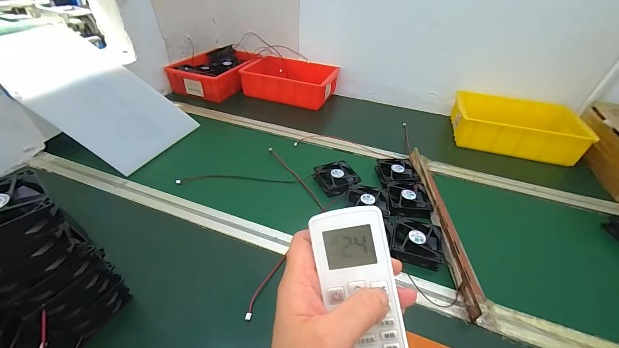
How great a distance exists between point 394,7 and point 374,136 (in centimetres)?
41.0

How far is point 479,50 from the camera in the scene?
2.631 feet

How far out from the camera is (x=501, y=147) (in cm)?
71.4

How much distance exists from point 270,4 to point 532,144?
88.5 cm

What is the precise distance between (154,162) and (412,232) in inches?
23.07

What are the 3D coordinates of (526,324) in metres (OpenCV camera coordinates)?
(0.304, 0.211, 0.383)

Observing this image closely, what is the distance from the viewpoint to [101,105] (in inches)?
25.80

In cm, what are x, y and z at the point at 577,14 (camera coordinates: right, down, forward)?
(64.8, -38.7, 66.2)

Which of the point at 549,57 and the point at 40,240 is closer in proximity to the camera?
the point at 40,240

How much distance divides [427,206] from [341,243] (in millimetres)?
380

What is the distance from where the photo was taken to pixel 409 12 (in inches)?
32.51

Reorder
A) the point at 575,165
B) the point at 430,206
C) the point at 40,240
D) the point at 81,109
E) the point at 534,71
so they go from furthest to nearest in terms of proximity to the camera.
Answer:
the point at 534,71 → the point at 575,165 → the point at 81,109 → the point at 430,206 → the point at 40,240

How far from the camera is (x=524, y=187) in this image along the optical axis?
0.614 meters

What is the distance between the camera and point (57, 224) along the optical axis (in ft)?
0.906

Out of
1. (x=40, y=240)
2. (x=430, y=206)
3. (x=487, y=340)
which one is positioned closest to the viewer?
(x=40, y=240)

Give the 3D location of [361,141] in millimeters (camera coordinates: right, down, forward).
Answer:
(194, -121, 1030)

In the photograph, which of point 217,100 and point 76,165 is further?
point 217,100

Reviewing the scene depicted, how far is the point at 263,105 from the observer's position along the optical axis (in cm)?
96.6

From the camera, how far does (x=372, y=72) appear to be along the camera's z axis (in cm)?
93.6

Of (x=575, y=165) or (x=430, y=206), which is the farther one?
(x=575, y=165)

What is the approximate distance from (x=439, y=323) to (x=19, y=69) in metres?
0.937

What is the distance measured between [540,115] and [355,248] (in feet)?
2.729

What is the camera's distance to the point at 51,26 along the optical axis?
2.291ft
